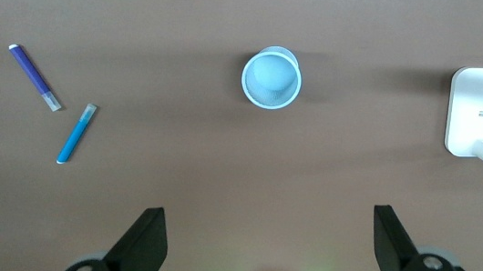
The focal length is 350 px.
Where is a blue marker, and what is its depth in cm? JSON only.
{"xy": [16, 50], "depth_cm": 60.8}
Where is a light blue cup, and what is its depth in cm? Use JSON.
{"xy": [272, 77], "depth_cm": 62.2}
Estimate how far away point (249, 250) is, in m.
0.713
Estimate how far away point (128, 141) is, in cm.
65.8
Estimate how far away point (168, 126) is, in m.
0.652
